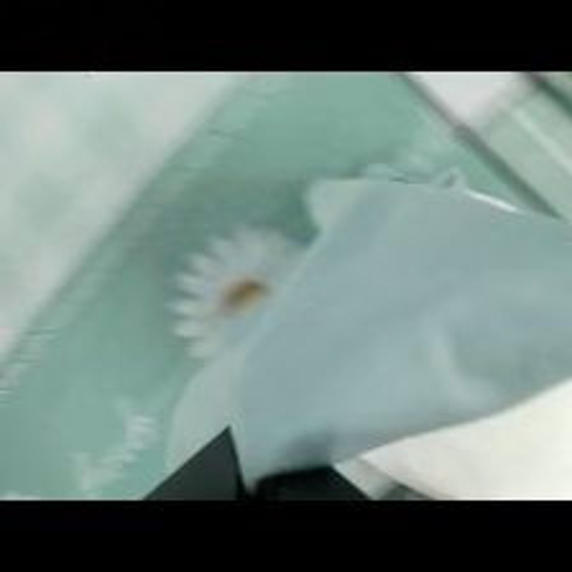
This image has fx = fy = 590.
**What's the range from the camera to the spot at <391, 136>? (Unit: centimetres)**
about 41.1 centimetres

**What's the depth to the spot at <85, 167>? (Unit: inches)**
about 18.7 inches

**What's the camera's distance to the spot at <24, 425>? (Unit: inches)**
about 20.4 inches

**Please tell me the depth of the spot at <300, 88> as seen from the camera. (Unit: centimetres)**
about 42.3 centimetres

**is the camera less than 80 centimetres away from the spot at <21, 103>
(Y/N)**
Y

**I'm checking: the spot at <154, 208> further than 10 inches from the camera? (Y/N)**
Y

